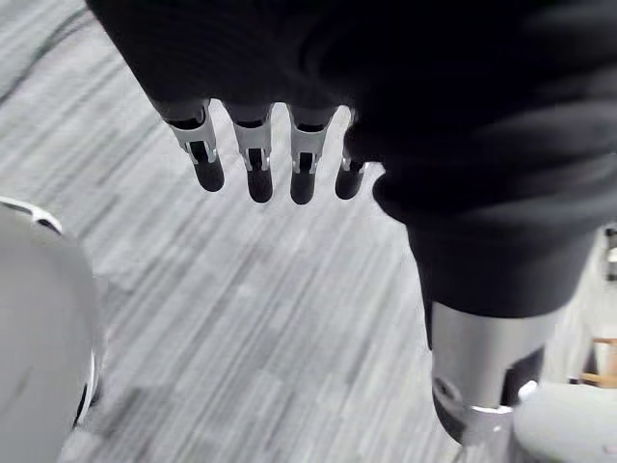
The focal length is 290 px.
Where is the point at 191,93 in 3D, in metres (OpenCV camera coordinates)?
(-0.034, -0.039, 0.079)

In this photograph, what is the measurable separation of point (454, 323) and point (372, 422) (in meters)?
0.93

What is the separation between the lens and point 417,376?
95.9cm

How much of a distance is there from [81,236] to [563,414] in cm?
177.6

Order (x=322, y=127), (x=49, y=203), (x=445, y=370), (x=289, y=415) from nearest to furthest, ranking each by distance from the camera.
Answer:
(x=445, y=370), (x=322, y=127), (x=49, y=203), (x=289, y=415)

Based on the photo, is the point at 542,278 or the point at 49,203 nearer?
the point at 542,278

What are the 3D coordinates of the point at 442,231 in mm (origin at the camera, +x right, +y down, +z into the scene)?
(28, -2, 64)

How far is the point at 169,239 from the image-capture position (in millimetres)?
582

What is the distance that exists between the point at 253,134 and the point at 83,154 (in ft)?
1.78

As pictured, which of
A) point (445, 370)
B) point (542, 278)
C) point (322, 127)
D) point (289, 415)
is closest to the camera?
point (542, 278)

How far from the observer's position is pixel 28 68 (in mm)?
477

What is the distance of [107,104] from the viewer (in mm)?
536

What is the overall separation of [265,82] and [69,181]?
60.6 cm

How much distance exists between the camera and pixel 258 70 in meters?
0.06

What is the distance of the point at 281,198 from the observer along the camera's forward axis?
2.372 ft

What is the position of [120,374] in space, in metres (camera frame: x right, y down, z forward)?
(-0.356, 0.245, 0.528)

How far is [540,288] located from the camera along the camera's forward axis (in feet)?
0.21

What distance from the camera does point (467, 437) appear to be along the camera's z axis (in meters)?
0.12

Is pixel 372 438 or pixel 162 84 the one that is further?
pixel 372 438

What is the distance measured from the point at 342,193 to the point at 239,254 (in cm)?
51.7

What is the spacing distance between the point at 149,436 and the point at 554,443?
157.7 centimetres

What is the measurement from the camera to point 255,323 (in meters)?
0.67

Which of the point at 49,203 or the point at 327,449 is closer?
the point at 49,203
